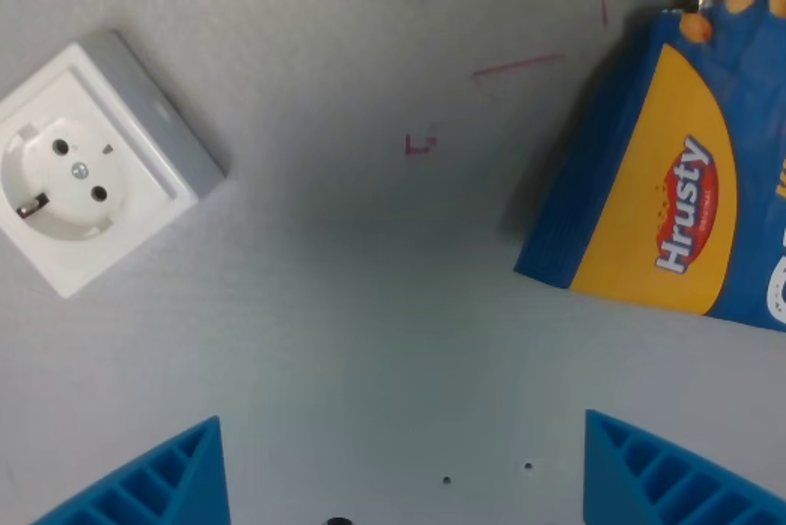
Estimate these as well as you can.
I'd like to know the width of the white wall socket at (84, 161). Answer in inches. 2.8
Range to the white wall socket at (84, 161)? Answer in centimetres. 31.4
